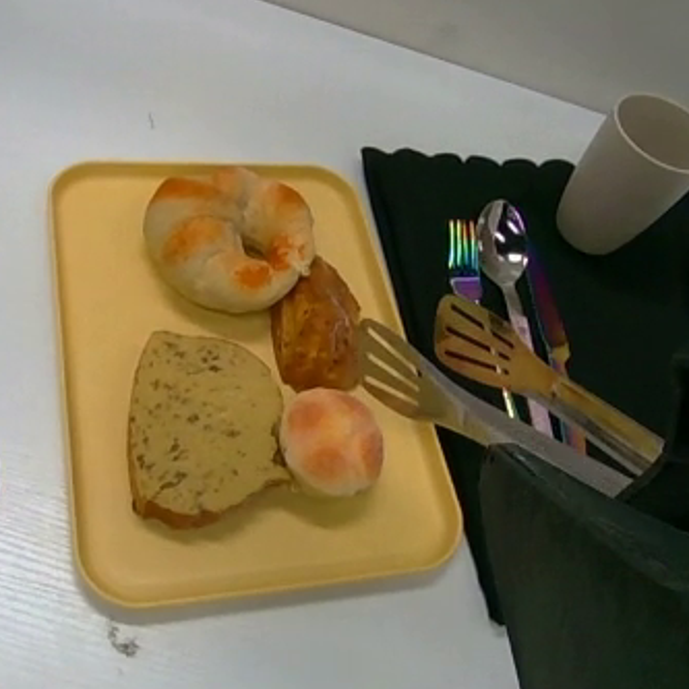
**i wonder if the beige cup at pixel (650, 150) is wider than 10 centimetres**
no

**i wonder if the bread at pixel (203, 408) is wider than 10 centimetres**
no

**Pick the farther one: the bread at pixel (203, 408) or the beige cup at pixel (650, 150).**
the beige cup

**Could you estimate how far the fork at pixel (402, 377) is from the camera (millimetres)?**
roughly 513 millimetres

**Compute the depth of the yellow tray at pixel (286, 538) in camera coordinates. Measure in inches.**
roughly 17.6 inches

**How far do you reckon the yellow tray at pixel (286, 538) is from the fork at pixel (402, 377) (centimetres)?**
roughly 13.4 centimetres

